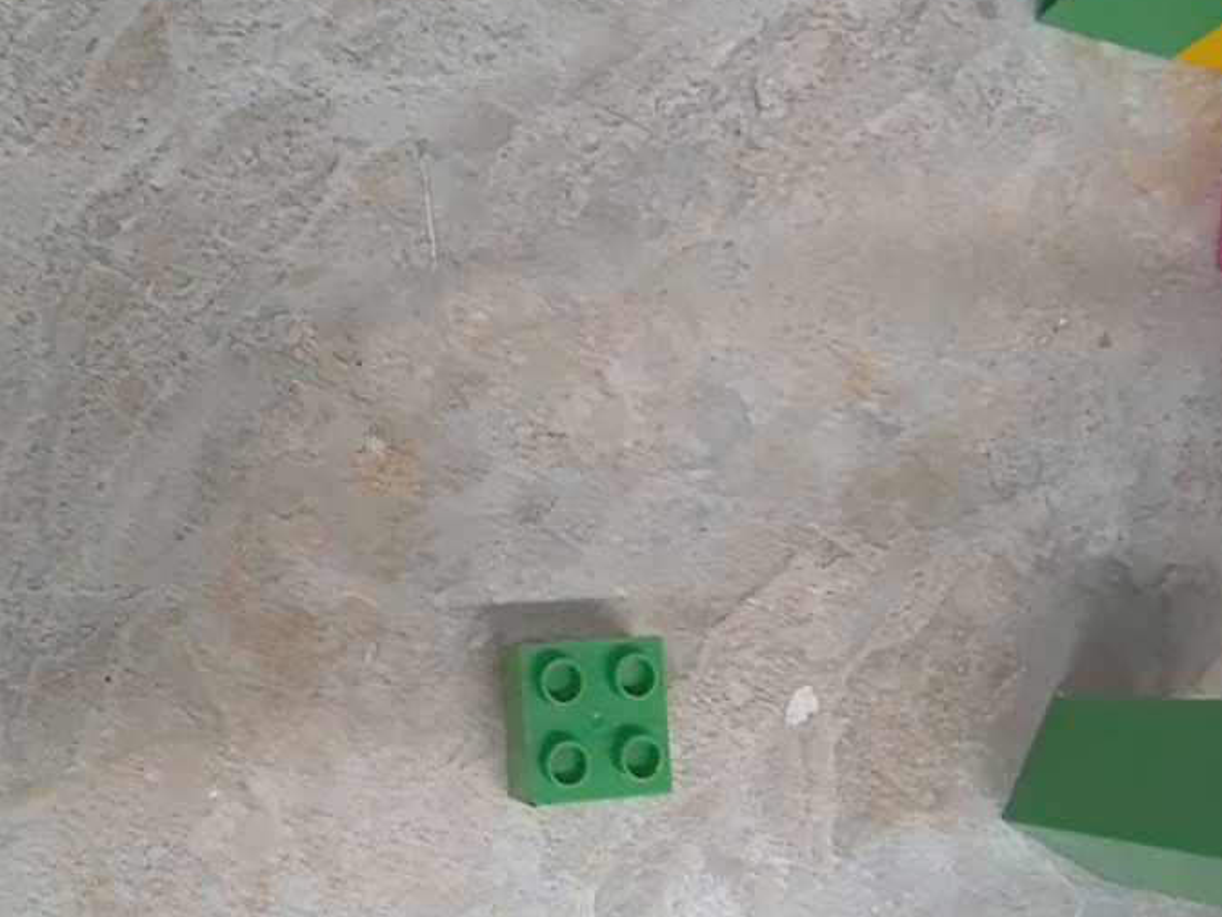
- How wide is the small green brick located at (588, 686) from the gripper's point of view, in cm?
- around 3.4 centimeters
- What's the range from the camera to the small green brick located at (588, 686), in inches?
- around 10.0 inches
